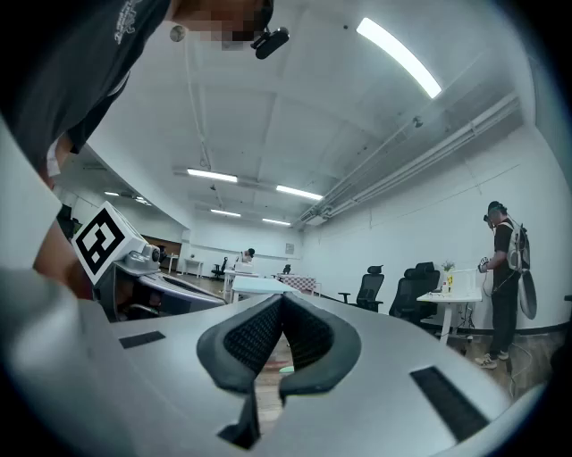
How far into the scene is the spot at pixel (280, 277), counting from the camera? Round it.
about 13 ft
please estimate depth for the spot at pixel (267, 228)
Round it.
about 21 ft
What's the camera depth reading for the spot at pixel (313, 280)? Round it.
about 12 ft
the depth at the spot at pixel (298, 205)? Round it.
about 17 ft
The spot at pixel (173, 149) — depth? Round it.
about 9 ft
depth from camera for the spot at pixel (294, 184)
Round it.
about 14 ft
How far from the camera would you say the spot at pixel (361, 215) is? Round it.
about 11 ft
